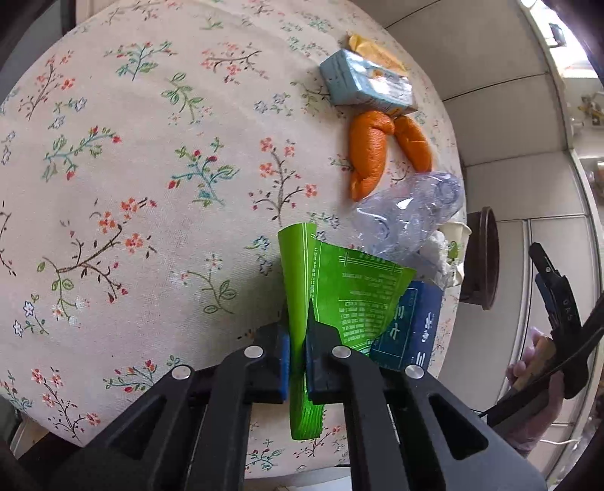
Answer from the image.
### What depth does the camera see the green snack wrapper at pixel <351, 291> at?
I'd say 5.5 inches.

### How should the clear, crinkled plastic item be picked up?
Gently, so it isn't crushed.

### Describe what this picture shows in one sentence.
A black gripper holds a green wrapper over a table with a floral cover, with boxes, orange items and clear plastic gathered near the table's edge.

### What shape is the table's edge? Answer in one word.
Curved

